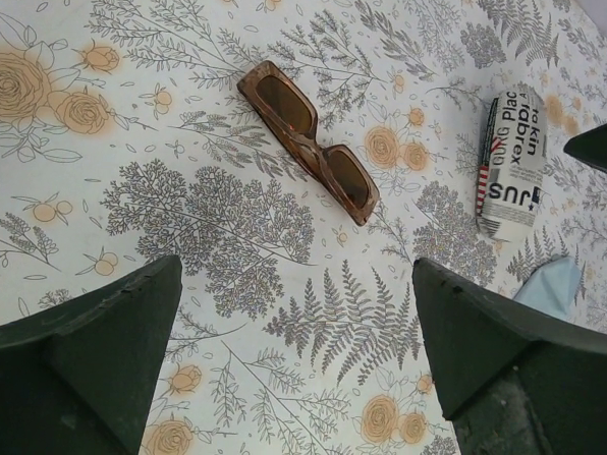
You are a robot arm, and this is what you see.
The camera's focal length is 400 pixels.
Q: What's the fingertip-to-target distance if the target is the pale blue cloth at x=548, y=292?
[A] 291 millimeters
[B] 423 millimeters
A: B
